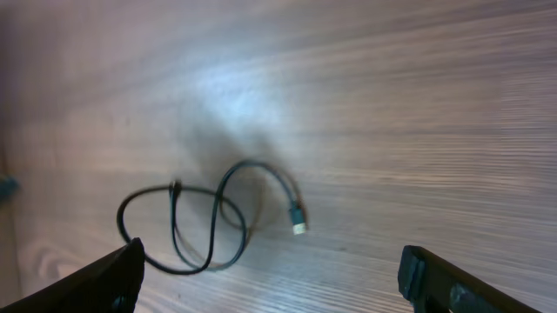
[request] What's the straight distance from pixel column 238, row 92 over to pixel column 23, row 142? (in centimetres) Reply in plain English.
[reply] A straight line from pixel column 238, row 92 to pixel column 23, row 142 would be 62.8 centimetres long.
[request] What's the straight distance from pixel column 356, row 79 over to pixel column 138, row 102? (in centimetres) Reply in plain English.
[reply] A straight line from pixel column 356, row 79 to pixel column 138, row 102 would be 35.1 centimetres long.
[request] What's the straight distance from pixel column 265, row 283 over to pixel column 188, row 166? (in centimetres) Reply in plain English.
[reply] A straight line from pixel column 265, row 283 to pixel column 188, row 166 would be 19.9 centimetres long.
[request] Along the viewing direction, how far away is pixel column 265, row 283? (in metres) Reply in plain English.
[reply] The distance from the camera to pixel column 265, row 283 is 0.375 metres.
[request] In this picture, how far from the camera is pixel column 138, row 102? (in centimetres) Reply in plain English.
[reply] Seen from the camera, pixel column 138, row 102 lies at a depth of 46.2 centimetres.
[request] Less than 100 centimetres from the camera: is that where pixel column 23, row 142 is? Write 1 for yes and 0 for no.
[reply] 1
